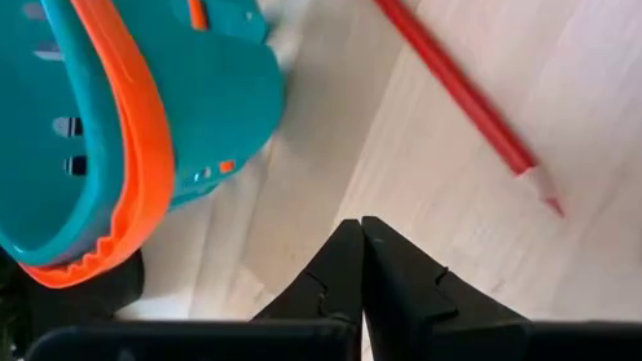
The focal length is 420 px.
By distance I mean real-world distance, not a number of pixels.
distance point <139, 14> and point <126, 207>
58 mm.

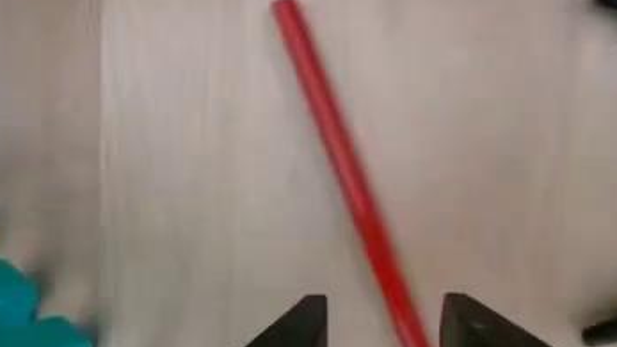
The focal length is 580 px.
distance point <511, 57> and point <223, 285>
106 mm.

